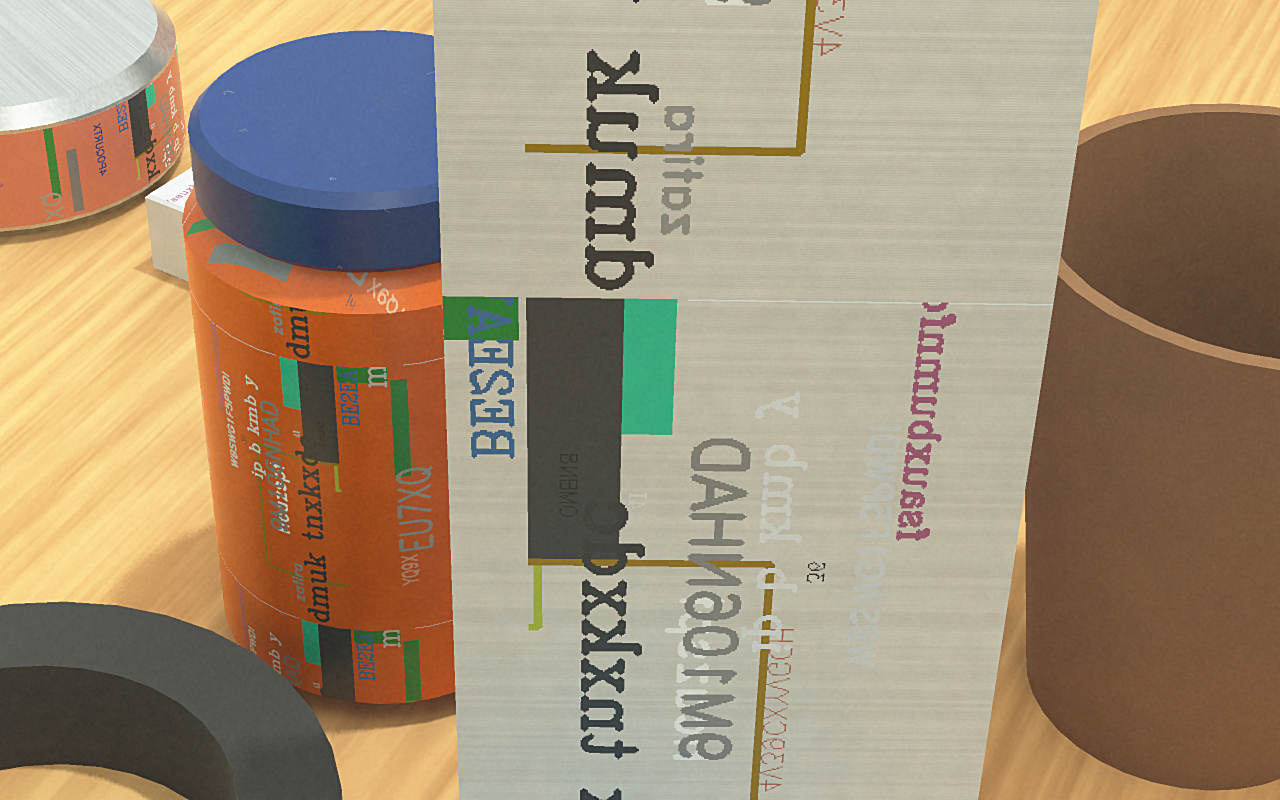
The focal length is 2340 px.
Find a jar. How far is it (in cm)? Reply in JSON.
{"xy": [326, 361], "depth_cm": 38.3}
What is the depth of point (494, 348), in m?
0.271
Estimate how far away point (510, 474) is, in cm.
28.2
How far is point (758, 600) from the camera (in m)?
0.294
